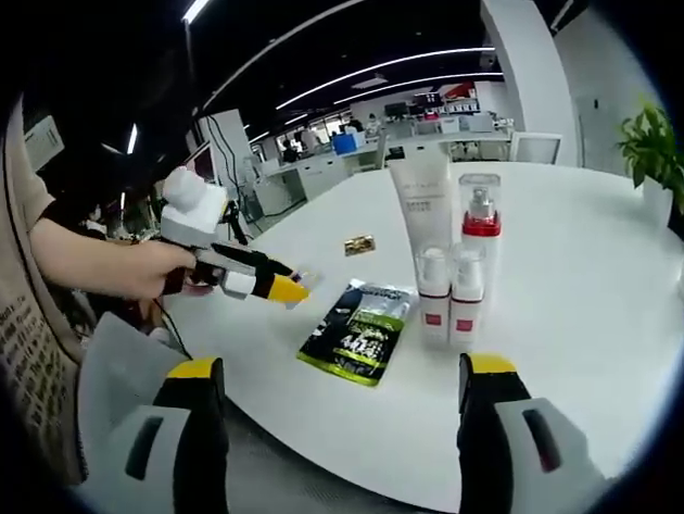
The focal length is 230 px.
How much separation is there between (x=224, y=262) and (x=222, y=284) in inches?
0.93

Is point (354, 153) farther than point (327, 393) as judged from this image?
Yes

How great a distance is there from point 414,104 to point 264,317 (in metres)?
5.191

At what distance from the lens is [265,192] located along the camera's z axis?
3.645m

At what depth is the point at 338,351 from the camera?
261 millimetres

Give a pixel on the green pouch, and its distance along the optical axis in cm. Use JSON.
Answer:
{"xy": [359, 330], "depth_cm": 27.8}

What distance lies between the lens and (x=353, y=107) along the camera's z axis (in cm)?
478.3

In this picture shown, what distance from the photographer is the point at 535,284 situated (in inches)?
9.35

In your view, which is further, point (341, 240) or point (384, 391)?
point (341, 240)

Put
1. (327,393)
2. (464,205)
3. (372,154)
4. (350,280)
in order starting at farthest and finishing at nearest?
(372,154) > (350,280) > (327,393) > (464,205)

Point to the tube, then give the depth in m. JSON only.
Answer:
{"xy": [426, 220], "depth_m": 0.213}

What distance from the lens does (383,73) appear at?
13.072 ft

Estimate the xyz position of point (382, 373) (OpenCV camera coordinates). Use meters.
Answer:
(0.043, 0.123, 0.218)

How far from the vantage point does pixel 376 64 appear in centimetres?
354.6

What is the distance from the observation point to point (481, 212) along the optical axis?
0.569 ft

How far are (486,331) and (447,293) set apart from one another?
101 mm

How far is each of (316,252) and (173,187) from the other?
1.216 feet

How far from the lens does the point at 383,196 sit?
750 mm

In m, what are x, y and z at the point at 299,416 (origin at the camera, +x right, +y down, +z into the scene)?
(-0.045, 0.168, 0.196)
